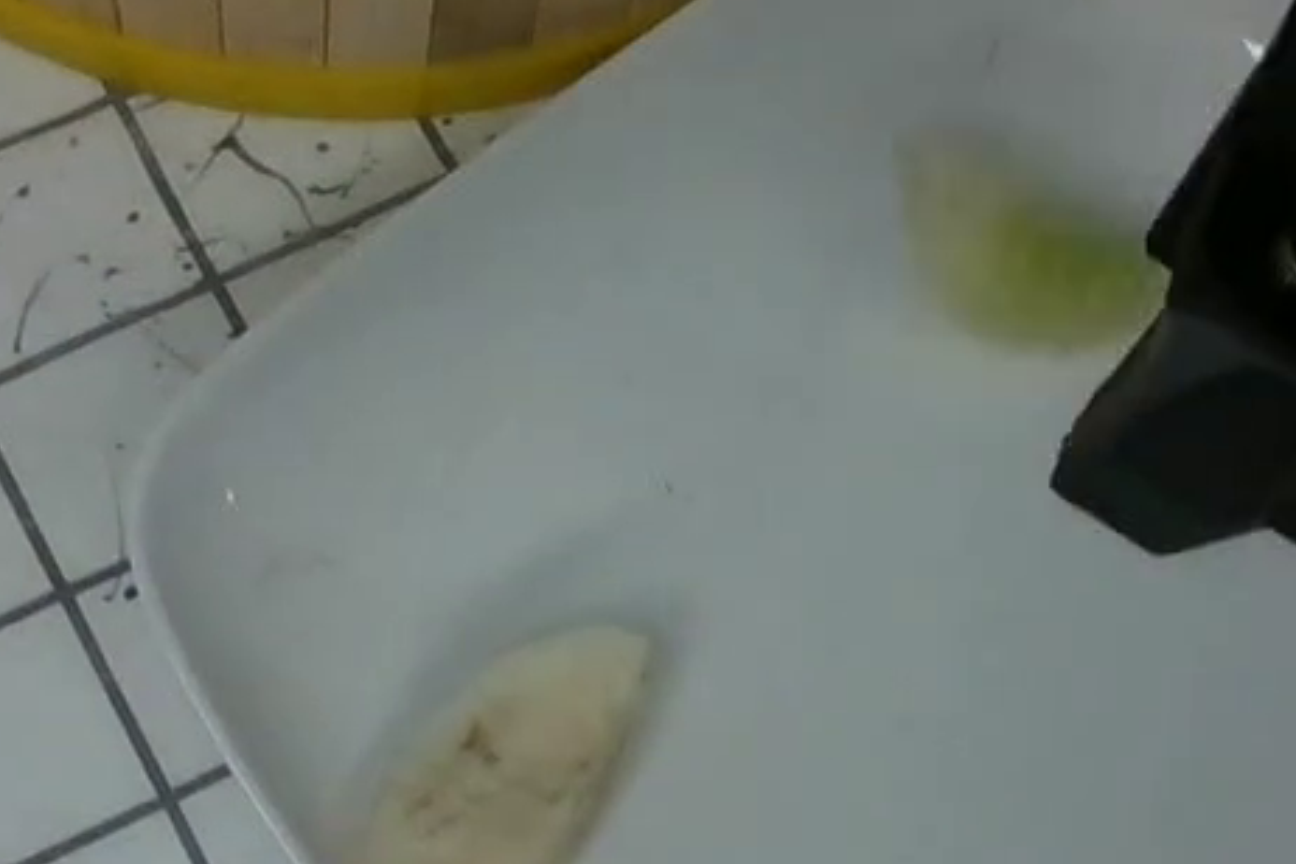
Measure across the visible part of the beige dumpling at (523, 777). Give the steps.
Physical size ~ 2.9 cm
Edges: (439, 727), (596, 821)
Size in pixels = sqrt((596 - 439)**2 + (821 - 727)**2) = 183 px
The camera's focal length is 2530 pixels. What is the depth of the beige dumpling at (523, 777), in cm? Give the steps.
Depth = focal length * physical size / size in pixels = 2530 * 2.9 / 183 = 40.1 cm
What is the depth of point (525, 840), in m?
0.390
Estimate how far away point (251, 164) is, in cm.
44.8
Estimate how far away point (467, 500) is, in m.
0.427
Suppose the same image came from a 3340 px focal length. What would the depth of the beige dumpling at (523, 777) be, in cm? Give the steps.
Depth = focal length * physical size / size in pixels = 3340 * 2.9 / 183 = 52.9 cm
